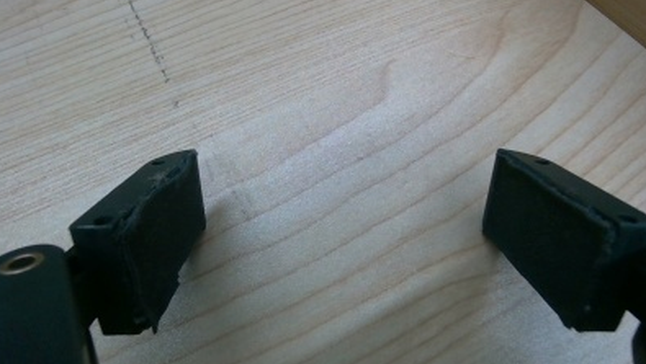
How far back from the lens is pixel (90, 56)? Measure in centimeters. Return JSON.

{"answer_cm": 12.3}

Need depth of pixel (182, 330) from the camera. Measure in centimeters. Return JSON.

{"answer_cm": 8.8}

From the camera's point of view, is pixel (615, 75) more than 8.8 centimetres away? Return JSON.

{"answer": true}

